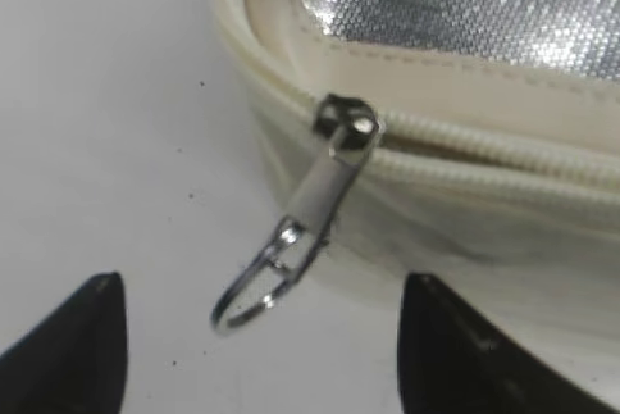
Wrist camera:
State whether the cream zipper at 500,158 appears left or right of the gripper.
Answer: Going by the photo, right.
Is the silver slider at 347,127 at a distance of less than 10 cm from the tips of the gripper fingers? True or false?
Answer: True.
